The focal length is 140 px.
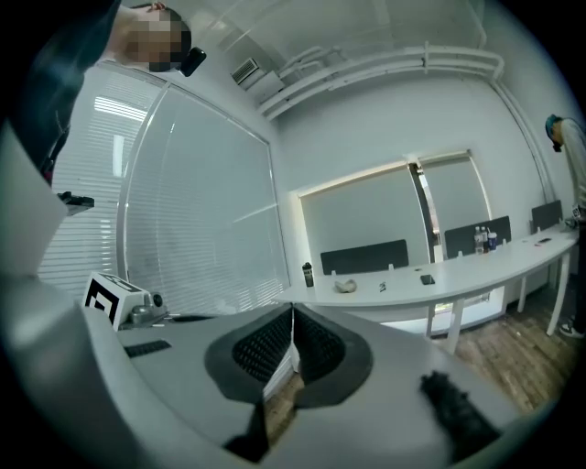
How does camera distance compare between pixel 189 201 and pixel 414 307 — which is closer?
pixel 414 307

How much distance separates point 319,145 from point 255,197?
99.0 cm

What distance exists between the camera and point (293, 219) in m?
1.553

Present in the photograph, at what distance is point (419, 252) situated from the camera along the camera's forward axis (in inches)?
41.78

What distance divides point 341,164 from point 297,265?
1163 millimetres

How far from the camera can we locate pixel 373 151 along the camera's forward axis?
115.6cm

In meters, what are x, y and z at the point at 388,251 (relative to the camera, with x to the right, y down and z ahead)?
(0.812, 0.144, 1.058)

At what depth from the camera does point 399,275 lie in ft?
2.876

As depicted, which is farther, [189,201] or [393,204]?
[393,204]

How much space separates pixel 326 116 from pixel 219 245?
73.66 inches

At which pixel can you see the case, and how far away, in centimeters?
[345,287], 88.5 centimeters

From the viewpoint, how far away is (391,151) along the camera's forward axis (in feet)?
3.502

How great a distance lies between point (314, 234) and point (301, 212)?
0.307 metres

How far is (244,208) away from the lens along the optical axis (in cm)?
105.3

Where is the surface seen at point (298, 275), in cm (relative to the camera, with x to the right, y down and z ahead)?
(3.4, 42.5, 141.6)

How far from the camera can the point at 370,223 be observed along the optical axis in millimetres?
1310

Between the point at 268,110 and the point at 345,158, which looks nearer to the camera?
the point at 345,158

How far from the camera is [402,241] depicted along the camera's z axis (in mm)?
997
